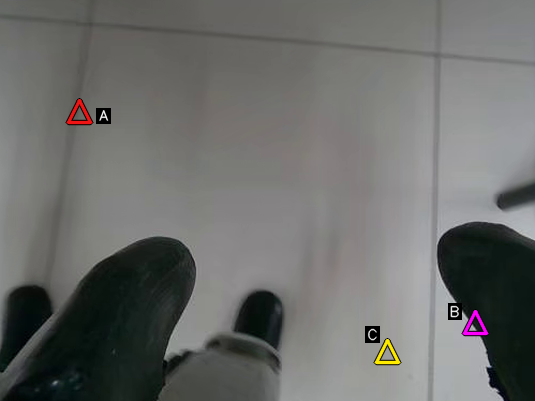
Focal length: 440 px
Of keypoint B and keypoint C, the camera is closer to keypoint B.
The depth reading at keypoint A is 66.9 cm.
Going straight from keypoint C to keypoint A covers 57.3 cm.
